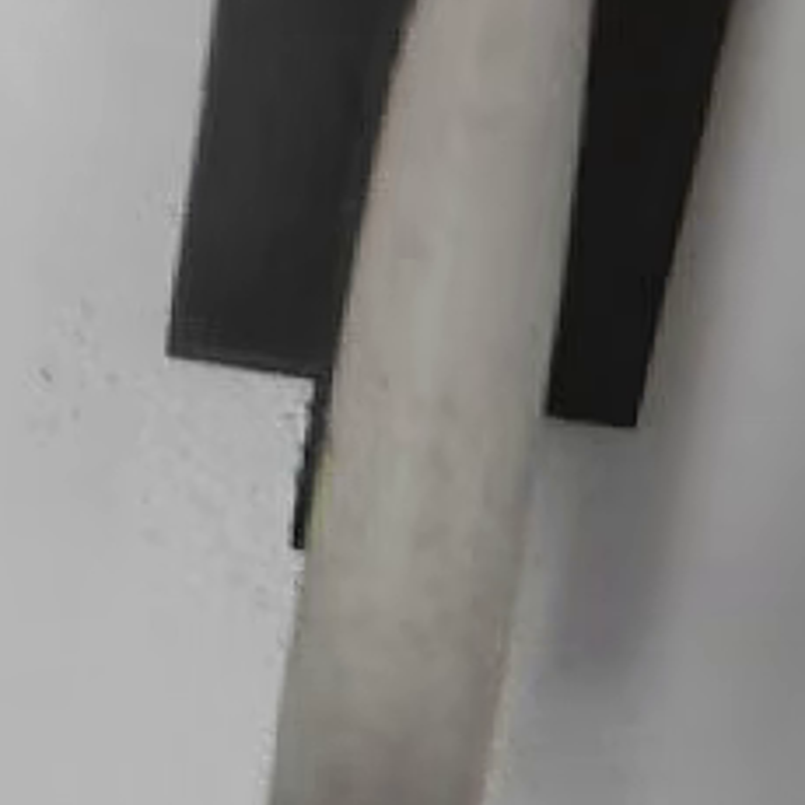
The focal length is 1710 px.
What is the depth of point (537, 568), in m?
0.293
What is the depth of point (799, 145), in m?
0.269
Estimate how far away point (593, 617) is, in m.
0.295
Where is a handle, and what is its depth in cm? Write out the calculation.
Position in the image: (390, 705)
Endpoints: (328, 454), (525, 486)
Span in the image = √((525 - 328)² + (486 - 454)²) = 200 px
True span ≈ 1.7 cm
Distance = focal length · true span / span in the image = 1710 · 1.7 / 200 = 14.5 cm
